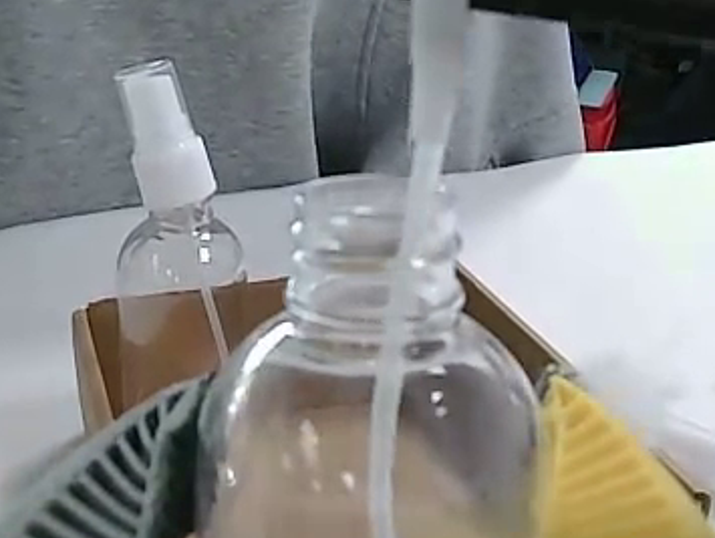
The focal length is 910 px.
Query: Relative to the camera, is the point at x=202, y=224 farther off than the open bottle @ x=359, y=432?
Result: yes
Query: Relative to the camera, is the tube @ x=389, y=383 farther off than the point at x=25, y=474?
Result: no
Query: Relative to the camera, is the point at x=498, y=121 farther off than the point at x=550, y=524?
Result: yes
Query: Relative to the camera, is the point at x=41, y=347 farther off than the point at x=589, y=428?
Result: yes
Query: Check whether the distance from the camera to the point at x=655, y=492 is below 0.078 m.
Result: no
